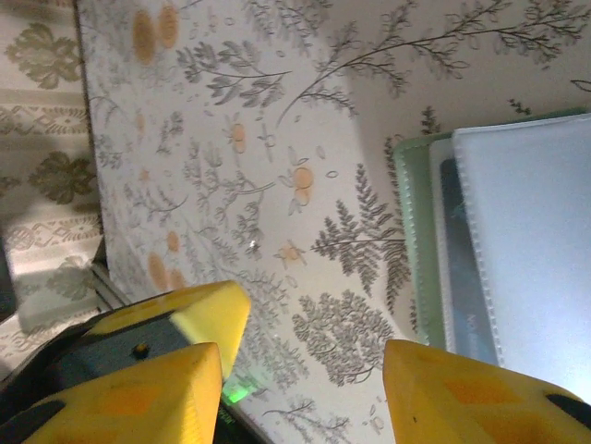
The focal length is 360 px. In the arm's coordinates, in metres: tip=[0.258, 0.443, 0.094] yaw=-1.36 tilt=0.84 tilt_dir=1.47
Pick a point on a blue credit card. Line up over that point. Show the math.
Blue credit card: pixel (473, 333)
Going straight down, the gripper lands at: (430, 286)
Error right in the image ≈ 0.019 m
Error up in the image ≈ -0.011 m
Image right, in the arm's axes = (cos(yaw), sin(yaw)) = (cos(-1.36), sin(-1.36)) = (0.209, -0.978)
Image up, in the arm's axes = (-sin(yaw), cos(yaw)) = (0.978, 0.209)
Move = error right × image right + error up × image up = 0.019 × (0.209, -0.978) + (-0.011) × (0.978, 0.209) = (-0.007, -0.021) m
Goal = tip + move = (0.258, 0.443) + (-0.007, -0.021) = (0.251, 0.422) m
Distance to move = √((-0.007)² + (-0.021)²) = 0.022 m
Lined up before moving (within 0.02 m)? 0.022 ≥ 0.02, so no
